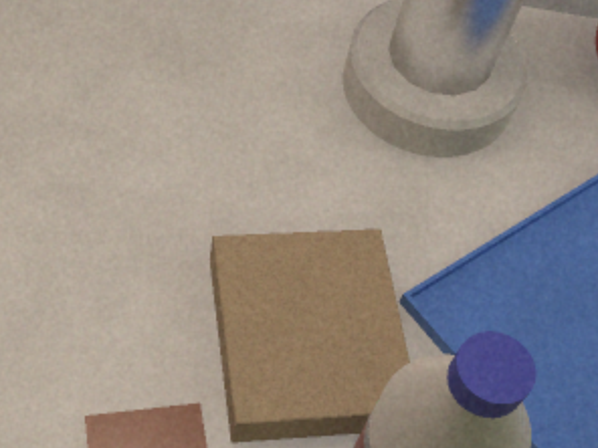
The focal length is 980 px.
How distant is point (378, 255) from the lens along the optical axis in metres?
0.57

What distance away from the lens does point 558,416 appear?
1.814 ft

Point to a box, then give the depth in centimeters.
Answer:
(304, 331), 53.2 centimeters

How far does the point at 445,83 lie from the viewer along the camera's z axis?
24.70 inches

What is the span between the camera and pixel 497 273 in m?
0.60

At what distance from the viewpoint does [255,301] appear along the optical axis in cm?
53.9

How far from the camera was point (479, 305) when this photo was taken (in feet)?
1.93
